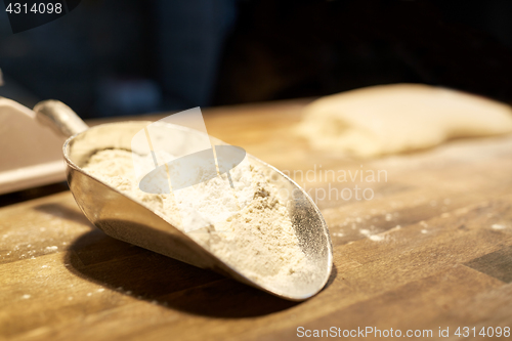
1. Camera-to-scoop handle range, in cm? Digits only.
38
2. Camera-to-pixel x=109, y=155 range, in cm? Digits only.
33
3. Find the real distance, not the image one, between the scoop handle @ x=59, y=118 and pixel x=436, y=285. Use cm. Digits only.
31
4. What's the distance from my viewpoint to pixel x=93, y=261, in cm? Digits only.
31
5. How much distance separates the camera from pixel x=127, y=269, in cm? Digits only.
29
